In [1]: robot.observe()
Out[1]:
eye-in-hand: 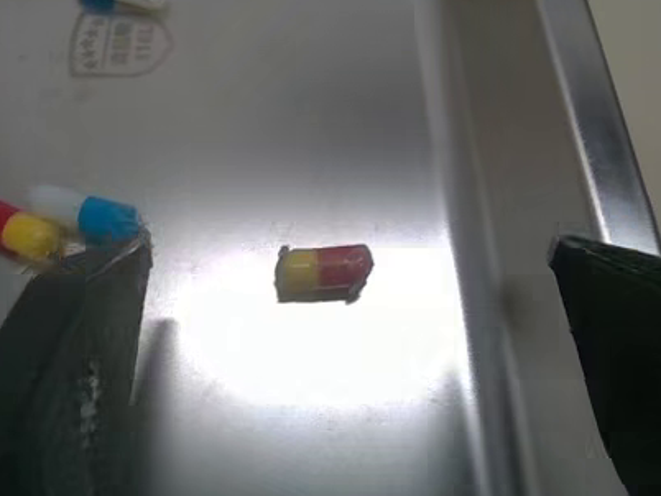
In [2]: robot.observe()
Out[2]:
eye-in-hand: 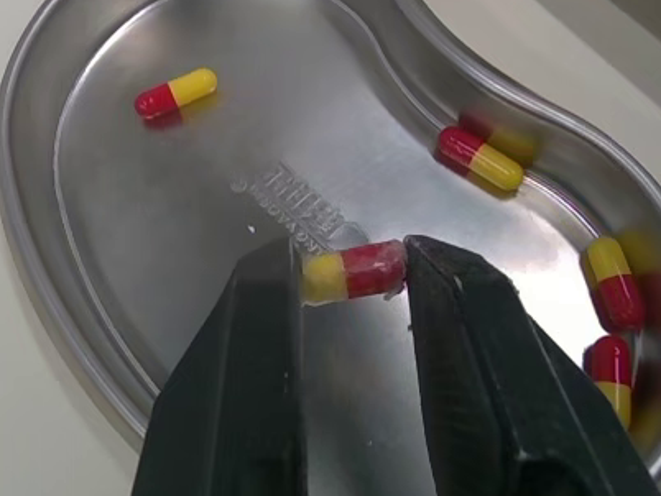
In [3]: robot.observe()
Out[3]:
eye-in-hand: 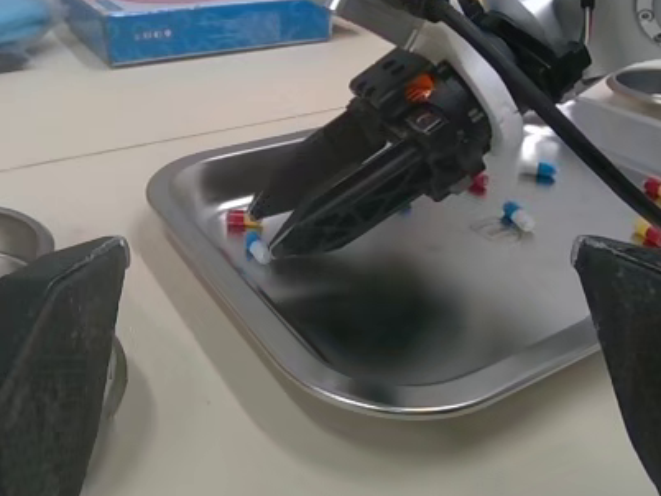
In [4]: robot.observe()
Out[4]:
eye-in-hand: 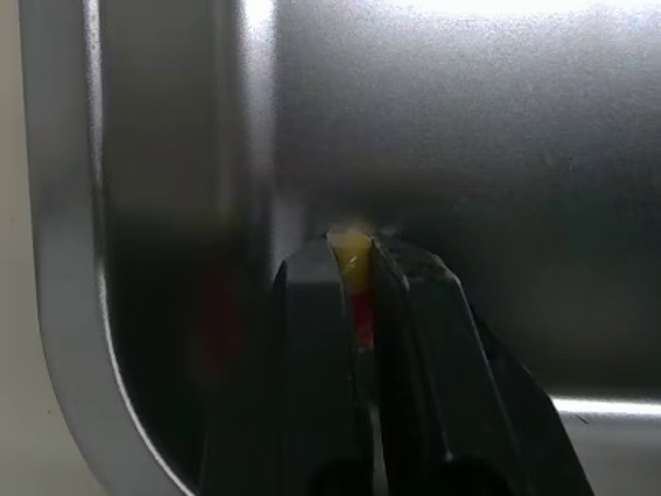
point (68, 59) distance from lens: 8.1 centimetres
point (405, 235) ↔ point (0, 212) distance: 7.1 centimetres
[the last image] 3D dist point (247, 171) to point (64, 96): 3.3 centimetres
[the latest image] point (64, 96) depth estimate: 8.2 centimetres
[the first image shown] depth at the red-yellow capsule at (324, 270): 12.2 centimetres
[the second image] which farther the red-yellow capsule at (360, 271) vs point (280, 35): point (280, 35)
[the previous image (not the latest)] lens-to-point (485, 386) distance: 20.3 centimetres
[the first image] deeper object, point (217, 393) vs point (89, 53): point (89, 53)
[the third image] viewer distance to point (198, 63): 58.9 centimetres
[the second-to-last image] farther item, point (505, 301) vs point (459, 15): point (505, 301)
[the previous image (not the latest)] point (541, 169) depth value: 38.7 centimetres
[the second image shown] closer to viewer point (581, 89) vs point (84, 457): point (84, 457)
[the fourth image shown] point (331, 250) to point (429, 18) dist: 4.0 centimetres
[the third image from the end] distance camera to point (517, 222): 16.1 centimetres
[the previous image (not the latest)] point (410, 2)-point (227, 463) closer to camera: point (227, 463)
